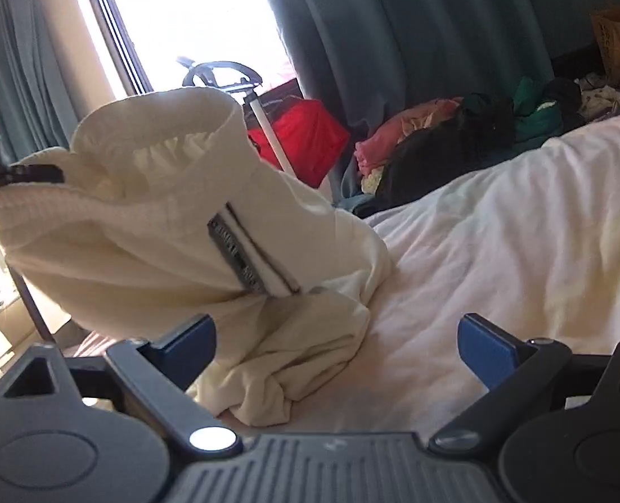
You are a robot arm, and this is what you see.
Q1. Where along the depth axis is the spot at pixel (x=437, y=97), counting from the camera (centimeters)?
A1. 142.2 centimeters

Q2. Given the spot at pixel (x=3, y=135) and the spot at pixel (x=37, y=333), return the one farther from the camera.
A2. the spot at pixel (x=3, y=135)

Q3. Give the pixel coordinates of the bed.
A3. (x=583, y=243)

